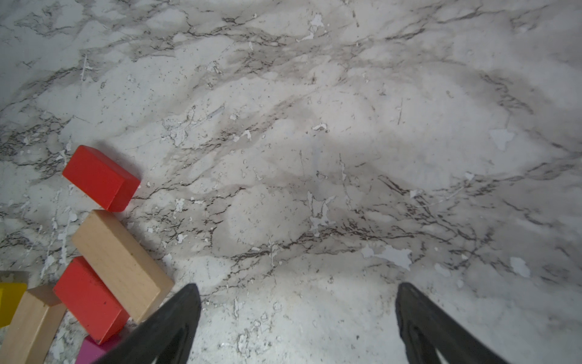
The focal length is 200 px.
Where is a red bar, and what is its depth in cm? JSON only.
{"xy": [108, 183], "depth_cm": 17.0}
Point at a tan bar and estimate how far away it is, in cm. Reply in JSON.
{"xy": [128, 271], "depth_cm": 15.6}
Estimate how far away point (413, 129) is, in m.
0.154
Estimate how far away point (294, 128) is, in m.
0.168
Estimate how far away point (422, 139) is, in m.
0.151
